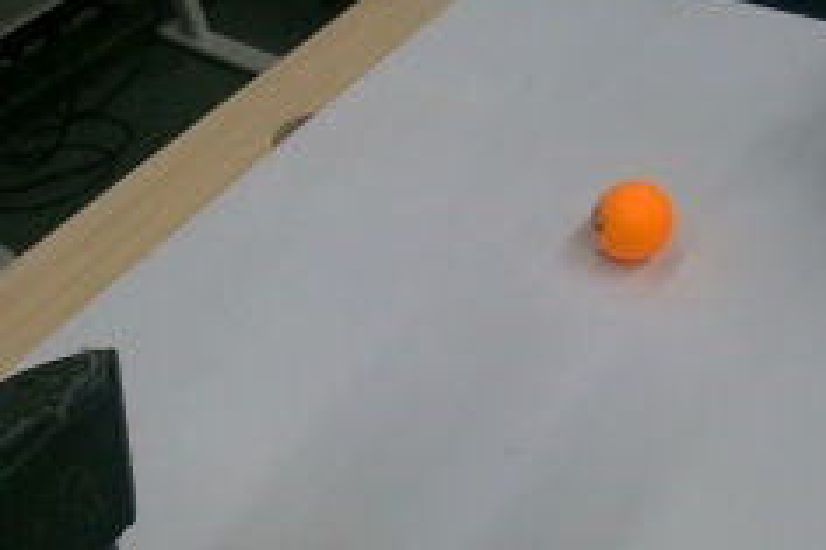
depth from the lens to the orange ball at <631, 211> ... 37.4cm
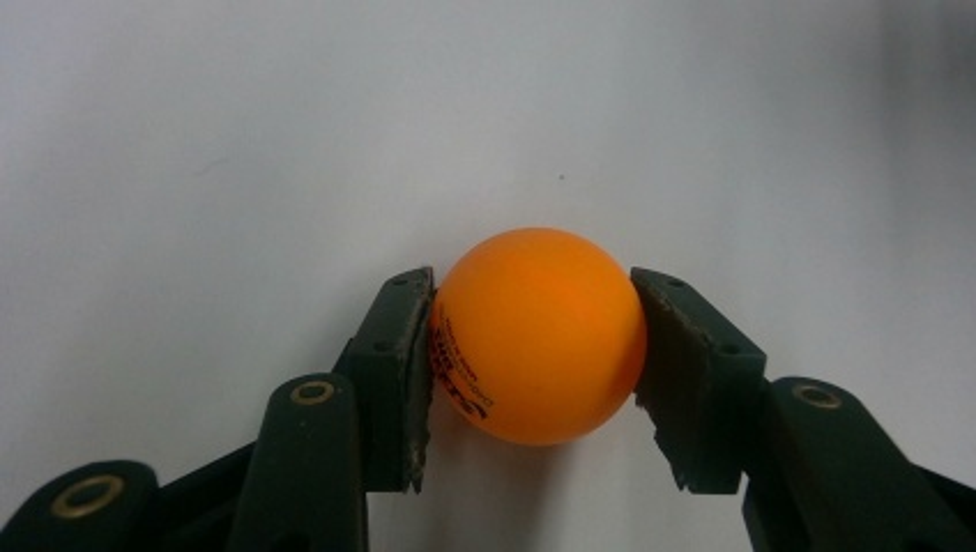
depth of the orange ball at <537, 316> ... 7.0cm
